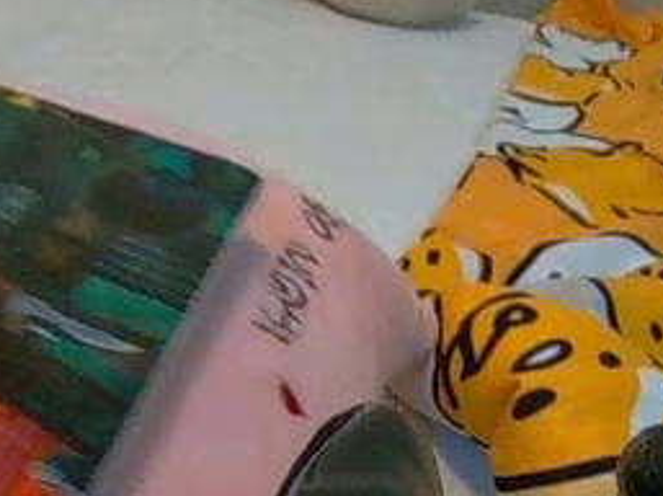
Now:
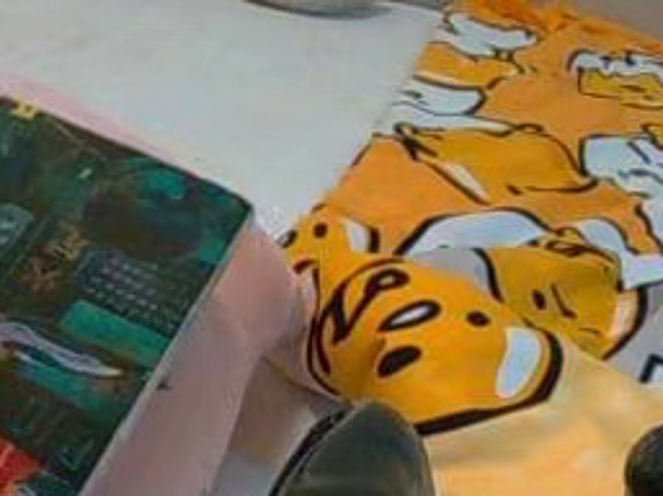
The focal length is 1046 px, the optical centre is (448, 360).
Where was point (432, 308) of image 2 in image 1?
[564, 348]
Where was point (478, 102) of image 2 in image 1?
[577, 118]
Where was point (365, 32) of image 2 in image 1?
[461, 46]
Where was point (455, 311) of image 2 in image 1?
[587, 351]
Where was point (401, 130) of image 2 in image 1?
[504, 150]
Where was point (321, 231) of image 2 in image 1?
[434, 258]
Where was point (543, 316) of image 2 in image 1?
[661, 349]
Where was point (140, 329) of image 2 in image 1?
moved
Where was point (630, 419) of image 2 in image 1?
out of view
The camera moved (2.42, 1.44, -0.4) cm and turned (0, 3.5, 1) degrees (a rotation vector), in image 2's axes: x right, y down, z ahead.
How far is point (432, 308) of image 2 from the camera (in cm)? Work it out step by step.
Same point in image 1: (564, 348)
Lens distortion: small
With the camera's turn undone = (564, 348) rotated by (0, -3.5, -1) degrees = (499, 347)
Disparity in x = 499 - 432 = 67 px
Pixels from centre = 499 - 448 = 51 px
Depth = (focal length * move right - pixels from centre * move ahead) / disparity = (1046 * 2.42 - 51 * (-0.4)) / 67 = (2531.32 - (-20.4)) / 67 = 2551.72 / 67 = 38.1 cm
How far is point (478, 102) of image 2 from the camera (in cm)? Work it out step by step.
Same point in image 1: (577, 118)
Lens distortion: small
With the camera's turn undone = (577, 118) rotated by (0, -3.5, -1) degrees = (508, 118)
Disparity in x = 508 - 478 = 30 px
Pixels from centre = 508 - 448 = 60 px
Depth = (focal length * move right - pixels from centre * move ahead) / disparity = (1046 * 2.42 - 60 * (-0.4)) / 30 = (2531.32 - (-24)) / 30 = 2555.32 / 30 = 85.2 cm
